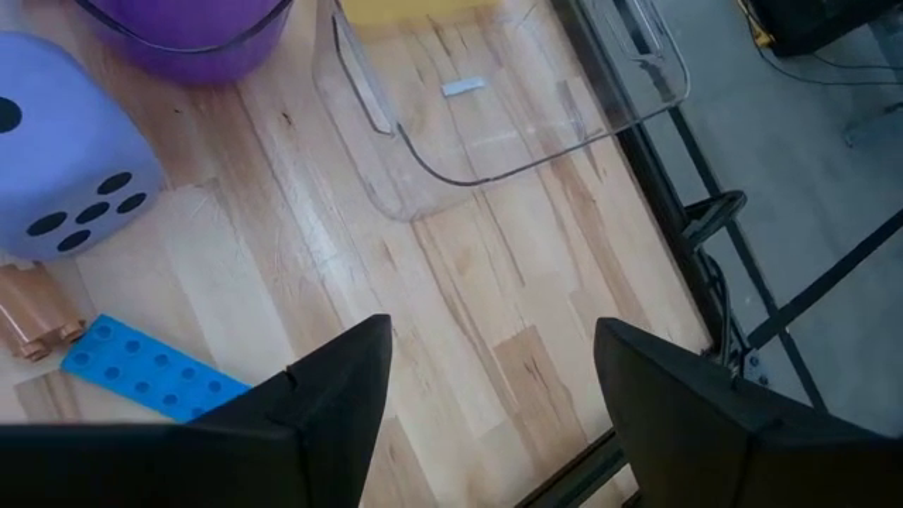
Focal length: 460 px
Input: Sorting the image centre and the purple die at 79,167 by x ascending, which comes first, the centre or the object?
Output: The object
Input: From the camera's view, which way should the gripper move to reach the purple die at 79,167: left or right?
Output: Left
